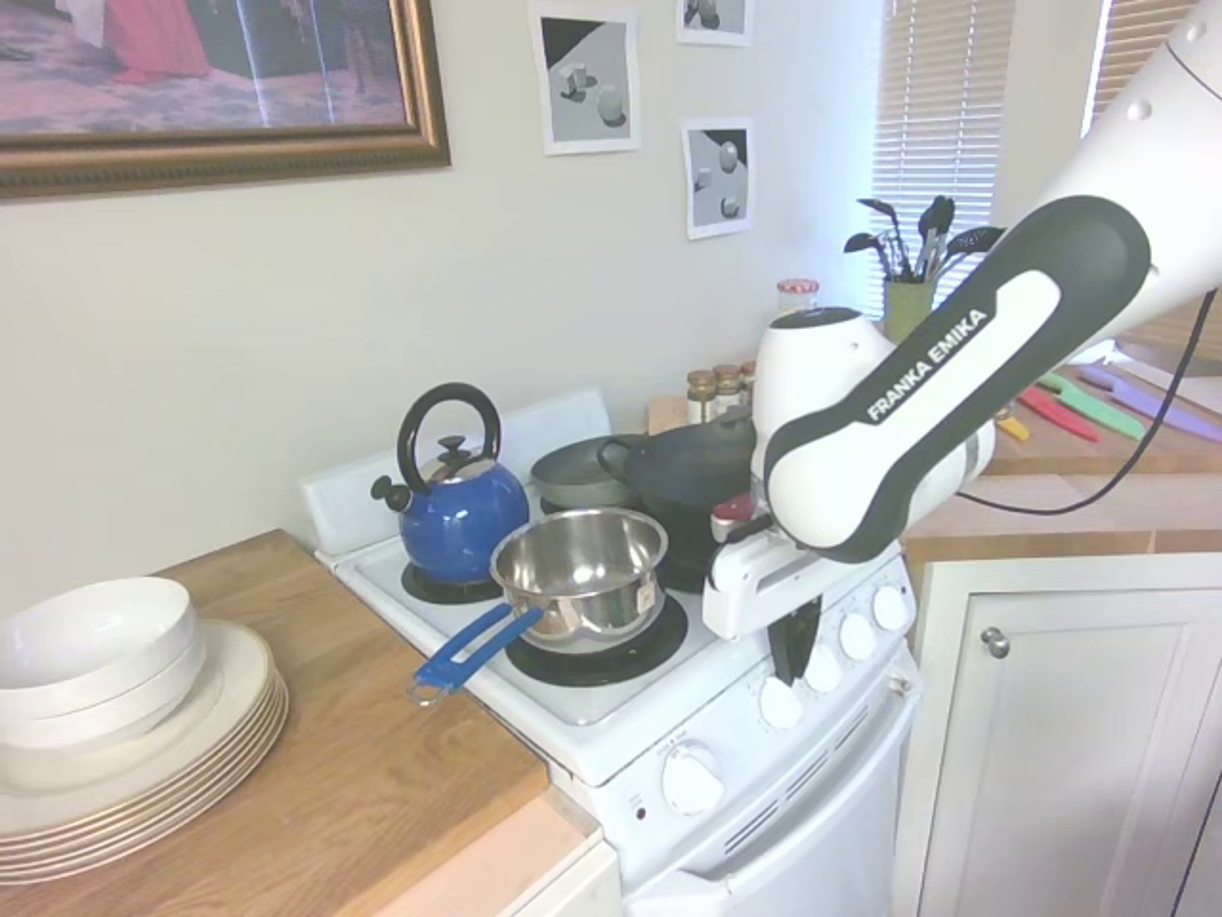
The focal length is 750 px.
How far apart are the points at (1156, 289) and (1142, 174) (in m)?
0.05
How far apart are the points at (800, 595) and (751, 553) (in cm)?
8.4
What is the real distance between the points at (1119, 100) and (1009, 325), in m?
0.12
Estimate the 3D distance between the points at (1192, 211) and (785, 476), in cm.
23.4
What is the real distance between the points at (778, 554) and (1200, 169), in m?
0.36
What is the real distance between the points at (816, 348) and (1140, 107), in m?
0.23
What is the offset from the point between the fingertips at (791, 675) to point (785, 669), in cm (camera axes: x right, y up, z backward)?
-0.9, 1.0, 1.5
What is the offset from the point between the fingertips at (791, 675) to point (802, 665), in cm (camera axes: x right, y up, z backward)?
0.7, 1.3, 1.4
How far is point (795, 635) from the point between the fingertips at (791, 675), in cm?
6.2
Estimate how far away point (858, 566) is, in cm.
68.1
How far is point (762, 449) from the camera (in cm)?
59.4
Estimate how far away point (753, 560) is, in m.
0.59
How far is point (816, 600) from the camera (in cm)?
67.1
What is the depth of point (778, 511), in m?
0.48
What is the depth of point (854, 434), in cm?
43.2
